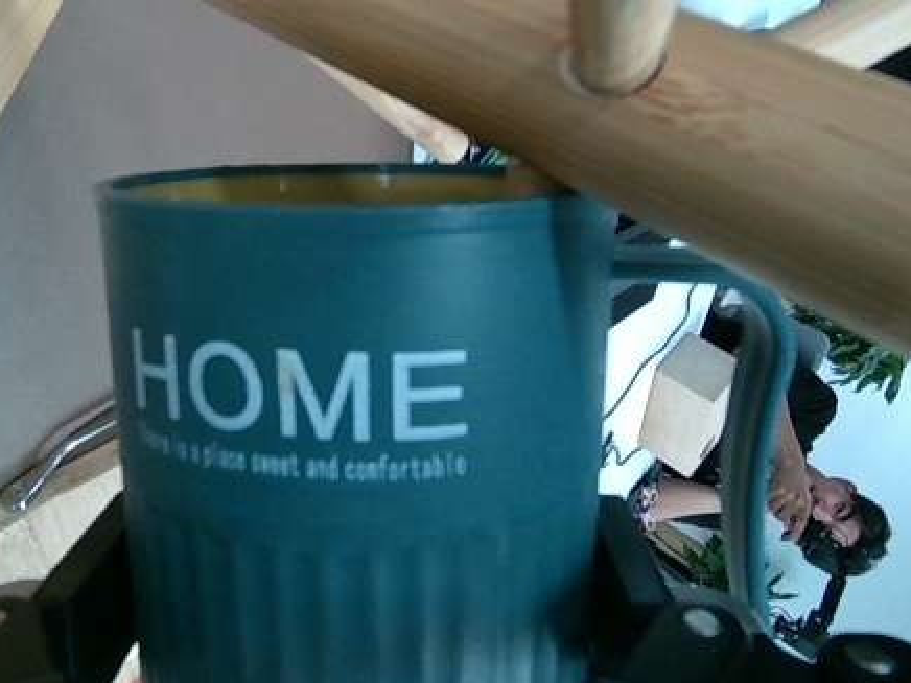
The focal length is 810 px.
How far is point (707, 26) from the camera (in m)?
0.089
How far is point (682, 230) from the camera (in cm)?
9.1
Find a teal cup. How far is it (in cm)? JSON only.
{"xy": [360, 349], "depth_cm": 9.5}
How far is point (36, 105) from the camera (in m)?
0.297
